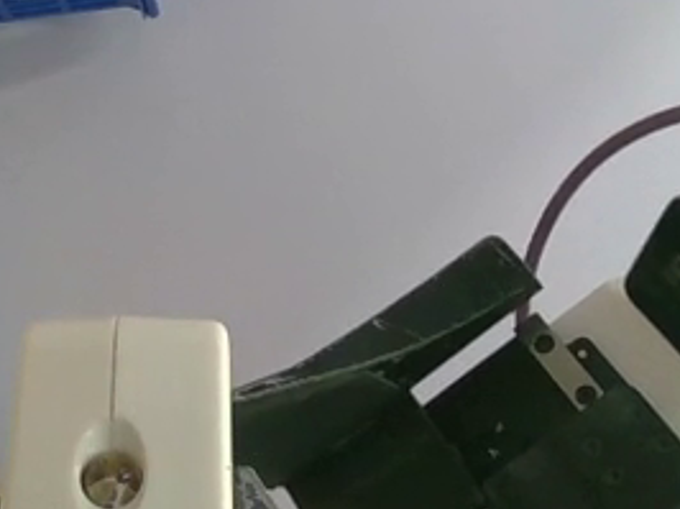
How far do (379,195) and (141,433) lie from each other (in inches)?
29.02

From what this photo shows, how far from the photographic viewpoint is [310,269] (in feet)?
2.645

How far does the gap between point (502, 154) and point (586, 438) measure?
558 millimetres

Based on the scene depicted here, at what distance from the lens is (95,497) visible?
8.1 cm

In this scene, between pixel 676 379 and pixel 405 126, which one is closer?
pixel 676 379

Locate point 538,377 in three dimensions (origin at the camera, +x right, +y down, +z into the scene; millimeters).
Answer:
(58, 37, 304)

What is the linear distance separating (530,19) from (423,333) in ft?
1.963

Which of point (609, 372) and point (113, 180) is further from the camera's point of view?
point (113, 180)

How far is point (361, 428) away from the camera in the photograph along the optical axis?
30.2cm

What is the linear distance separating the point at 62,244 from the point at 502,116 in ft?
1.204

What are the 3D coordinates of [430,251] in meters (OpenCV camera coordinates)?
(0.070, -0.001, 0.813)

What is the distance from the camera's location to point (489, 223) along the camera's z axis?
818 mm

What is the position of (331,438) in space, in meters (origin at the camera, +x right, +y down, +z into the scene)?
(-0.003, 0.055, 0.296)

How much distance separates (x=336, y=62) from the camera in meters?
0.820

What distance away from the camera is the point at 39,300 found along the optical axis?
30.95 inches

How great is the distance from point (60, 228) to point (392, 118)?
282 millimetres

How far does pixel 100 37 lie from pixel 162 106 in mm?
77

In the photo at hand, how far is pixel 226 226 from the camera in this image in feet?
2.636

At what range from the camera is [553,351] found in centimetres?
30.4

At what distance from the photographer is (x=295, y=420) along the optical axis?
27.2 centimetres

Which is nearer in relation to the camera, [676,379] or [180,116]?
[676,379]
